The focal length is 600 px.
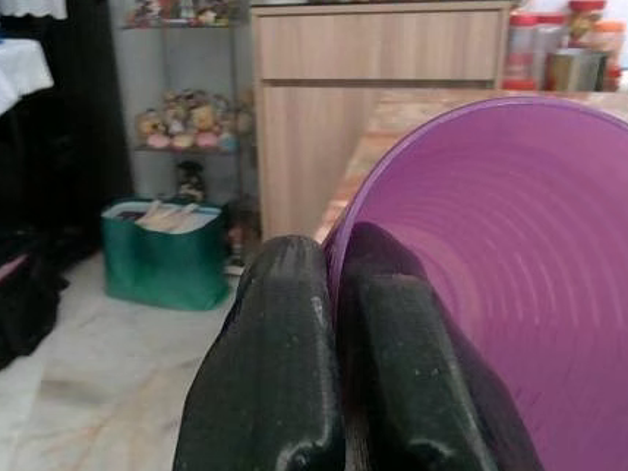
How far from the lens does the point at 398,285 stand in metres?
0.073

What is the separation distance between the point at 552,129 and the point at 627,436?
0.186ft

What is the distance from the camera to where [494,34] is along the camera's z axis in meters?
1.240

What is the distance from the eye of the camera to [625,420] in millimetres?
114

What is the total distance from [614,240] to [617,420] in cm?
3.5

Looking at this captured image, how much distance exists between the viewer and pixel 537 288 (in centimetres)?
13.8

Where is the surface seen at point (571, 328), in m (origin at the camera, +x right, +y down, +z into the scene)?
(0.055, 0.020, 0.132)

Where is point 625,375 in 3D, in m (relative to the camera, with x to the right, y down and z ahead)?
(0.060, 0.027, 0.120)

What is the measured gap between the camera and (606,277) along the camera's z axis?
0.418 feet

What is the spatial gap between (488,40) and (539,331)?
48.37 inches

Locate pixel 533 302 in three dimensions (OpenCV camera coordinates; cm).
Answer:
(5.0, 1.5, 13.9)

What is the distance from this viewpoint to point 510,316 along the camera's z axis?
143 millimetres

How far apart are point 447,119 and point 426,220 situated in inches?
1.72

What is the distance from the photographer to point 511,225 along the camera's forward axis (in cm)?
13.6

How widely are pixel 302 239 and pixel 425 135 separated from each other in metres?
0.035

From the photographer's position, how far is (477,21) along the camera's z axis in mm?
1237

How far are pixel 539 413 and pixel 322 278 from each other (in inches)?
3.05

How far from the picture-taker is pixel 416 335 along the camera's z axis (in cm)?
6.6
